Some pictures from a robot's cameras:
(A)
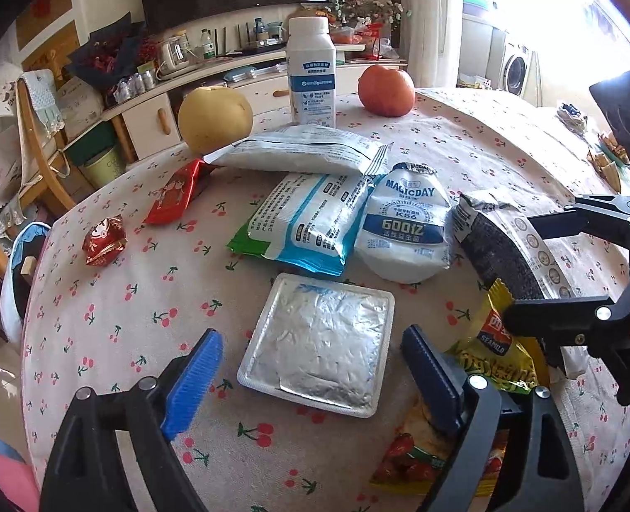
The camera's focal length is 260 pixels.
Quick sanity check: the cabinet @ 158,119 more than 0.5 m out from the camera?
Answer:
Yes
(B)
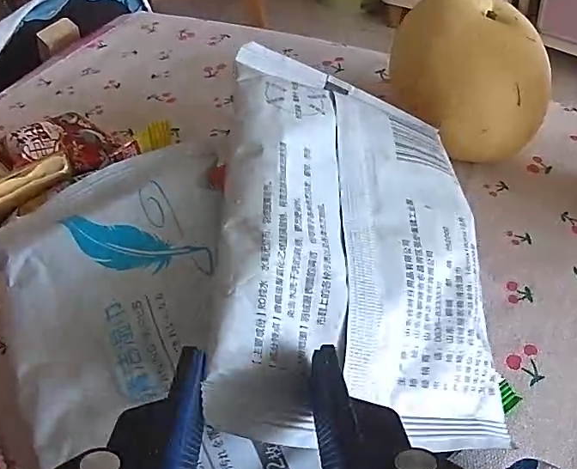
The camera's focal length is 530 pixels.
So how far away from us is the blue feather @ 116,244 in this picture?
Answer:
0.159 m
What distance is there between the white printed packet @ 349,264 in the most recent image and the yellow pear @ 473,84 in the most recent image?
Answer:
0.119 m
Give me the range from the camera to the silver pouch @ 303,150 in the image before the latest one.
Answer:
0.174 m
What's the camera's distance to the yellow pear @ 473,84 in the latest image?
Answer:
0.208 m
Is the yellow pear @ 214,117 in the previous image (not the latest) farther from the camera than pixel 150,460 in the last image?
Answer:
Yes
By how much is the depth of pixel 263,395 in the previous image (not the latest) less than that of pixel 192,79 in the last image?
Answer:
0.210 m
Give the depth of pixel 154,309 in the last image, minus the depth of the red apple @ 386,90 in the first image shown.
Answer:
-0.114 m
